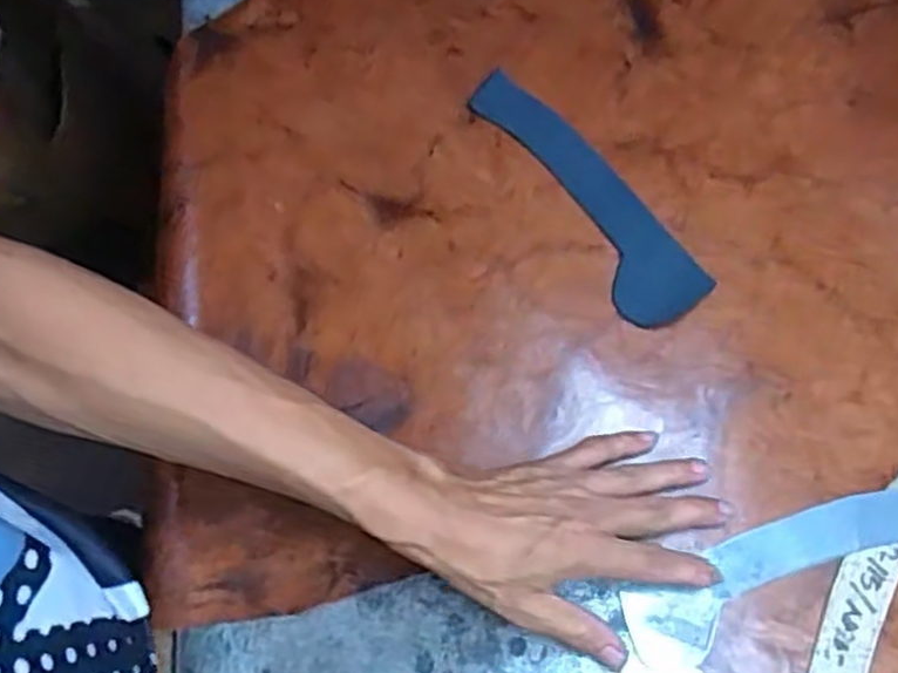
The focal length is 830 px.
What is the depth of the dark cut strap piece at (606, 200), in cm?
53.3
